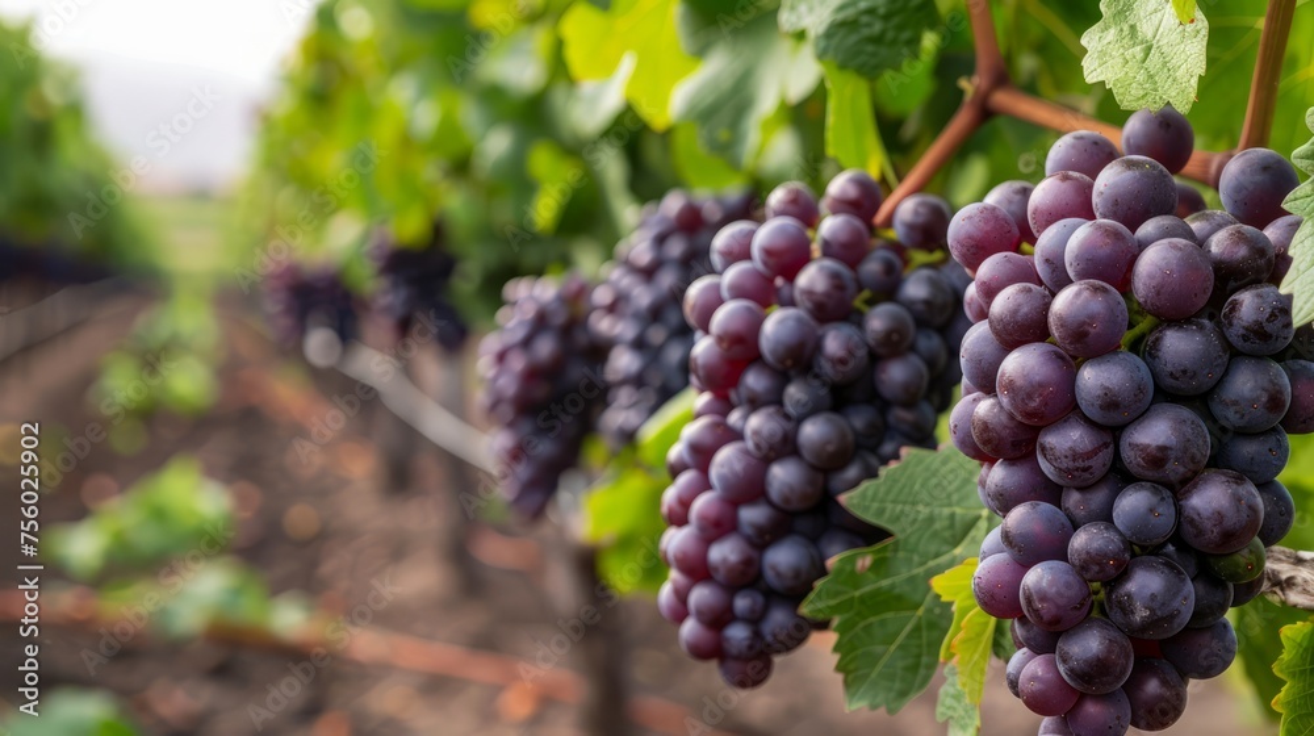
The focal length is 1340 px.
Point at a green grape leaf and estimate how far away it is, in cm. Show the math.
Position in the image: (900, 576)
Edge pixels: (861, 705), (940, 452)
Size in the image = √((940 - 861)² + (705 - 452)²) = 265 px
Physical size ≈ 7.9 cm
Depth = focal length × physical size / size in the image = 1340 × 7.9 / 265 = 39.9 cm
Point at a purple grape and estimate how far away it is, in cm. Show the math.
Position in the image: (1088, 318)
Edge pixels: (1054, 341), (1121, 297)
Size in the image = √((1121 - 1054)² + (341 - 297)²) = 80 px
Physical size ≈ 1.8 cm
Depth = focal length × physical size / size in the image = 1340 × 1.8 / 80 = 30.1 cm
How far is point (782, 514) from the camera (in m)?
0.421
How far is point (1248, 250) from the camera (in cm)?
29.8
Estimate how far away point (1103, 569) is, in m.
0.298
